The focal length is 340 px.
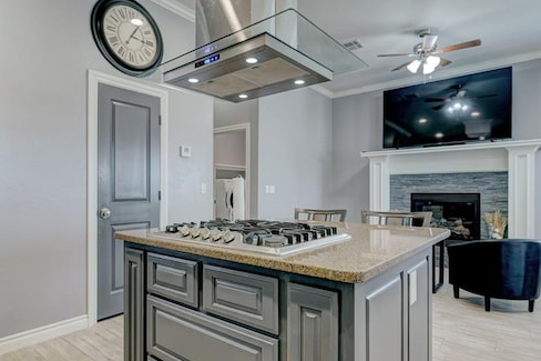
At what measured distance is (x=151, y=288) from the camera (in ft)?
4.97

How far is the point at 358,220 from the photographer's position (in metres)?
6.10

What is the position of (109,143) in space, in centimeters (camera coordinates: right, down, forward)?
(-136, -30, 285)

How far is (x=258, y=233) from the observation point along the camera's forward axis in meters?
1.31

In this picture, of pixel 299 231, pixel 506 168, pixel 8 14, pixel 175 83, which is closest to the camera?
pixel 299 231

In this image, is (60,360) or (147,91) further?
(147,91)

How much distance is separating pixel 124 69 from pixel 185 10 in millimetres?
993

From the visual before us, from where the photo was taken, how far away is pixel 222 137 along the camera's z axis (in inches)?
257

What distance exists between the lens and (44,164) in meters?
2.44

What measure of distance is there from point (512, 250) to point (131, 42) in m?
3.82

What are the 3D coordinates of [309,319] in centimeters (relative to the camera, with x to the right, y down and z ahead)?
(12, 41, 100)

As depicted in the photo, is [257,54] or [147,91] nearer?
[257,54]

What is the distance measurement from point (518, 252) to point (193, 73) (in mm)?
3107

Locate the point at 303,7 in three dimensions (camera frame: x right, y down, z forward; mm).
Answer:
(325, -1760, 3632)

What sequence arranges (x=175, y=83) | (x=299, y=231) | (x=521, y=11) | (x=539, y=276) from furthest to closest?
(x=521, y=11)
(x=539, y=276)
(x=175, y=83)
(x=299, y=231)

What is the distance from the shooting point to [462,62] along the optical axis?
5.09 m

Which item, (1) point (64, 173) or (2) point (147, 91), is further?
(2) point (147, 91)

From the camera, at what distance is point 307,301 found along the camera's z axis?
1005mm

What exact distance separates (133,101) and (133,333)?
6.92 feet

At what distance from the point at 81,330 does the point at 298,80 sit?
2.47 meters

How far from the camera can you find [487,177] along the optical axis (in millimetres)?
4899

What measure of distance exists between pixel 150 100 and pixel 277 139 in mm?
2267

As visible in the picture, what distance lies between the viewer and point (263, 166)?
4.77 meters
